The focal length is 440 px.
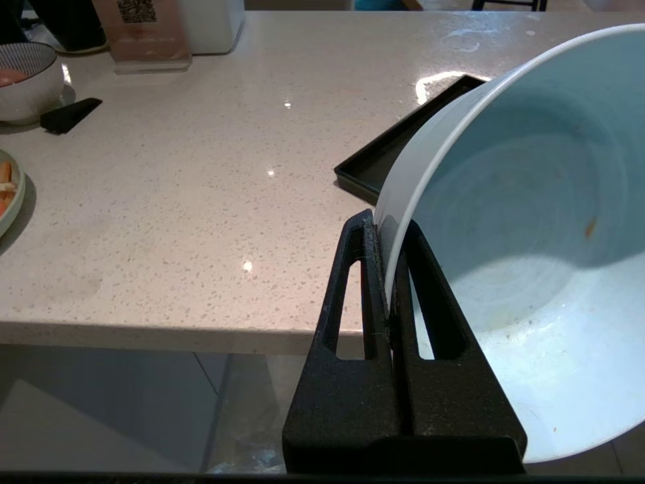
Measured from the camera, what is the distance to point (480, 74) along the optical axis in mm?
571

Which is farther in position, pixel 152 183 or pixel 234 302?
pixel 152 183

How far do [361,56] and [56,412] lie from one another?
1.899ft

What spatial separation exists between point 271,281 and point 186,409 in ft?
1.997

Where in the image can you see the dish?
[584, 255]

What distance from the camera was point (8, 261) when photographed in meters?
0.381

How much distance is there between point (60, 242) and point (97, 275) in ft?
0.193

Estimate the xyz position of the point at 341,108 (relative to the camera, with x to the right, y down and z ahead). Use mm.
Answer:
(22, -158, 525)

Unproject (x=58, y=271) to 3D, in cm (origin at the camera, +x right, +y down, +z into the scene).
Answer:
(-21.9, 2.4, 37.2)

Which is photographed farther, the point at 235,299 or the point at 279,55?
the point at 279,55

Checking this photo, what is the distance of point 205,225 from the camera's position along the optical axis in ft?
1.317

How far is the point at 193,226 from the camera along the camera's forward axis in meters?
0.402

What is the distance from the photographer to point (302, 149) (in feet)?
1.549

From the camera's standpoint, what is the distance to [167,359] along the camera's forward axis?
0.760 meters

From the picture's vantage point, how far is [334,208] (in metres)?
0.411

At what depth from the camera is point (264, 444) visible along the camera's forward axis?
105.9 cm

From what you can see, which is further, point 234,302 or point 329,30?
point 329,30

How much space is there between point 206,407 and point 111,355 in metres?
0.407
